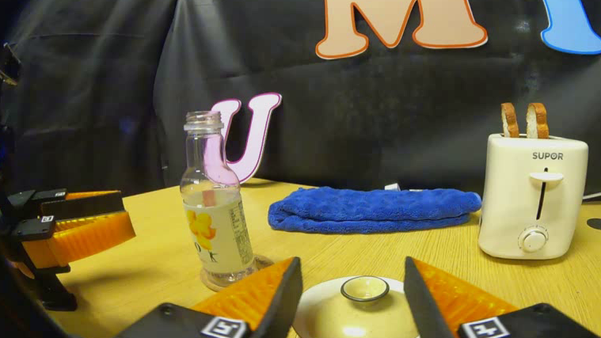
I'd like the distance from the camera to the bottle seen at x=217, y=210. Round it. 0.24m
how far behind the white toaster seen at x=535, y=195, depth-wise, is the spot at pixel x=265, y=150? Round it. 0.58m
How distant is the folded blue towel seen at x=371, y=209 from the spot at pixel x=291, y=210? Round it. 0.13m
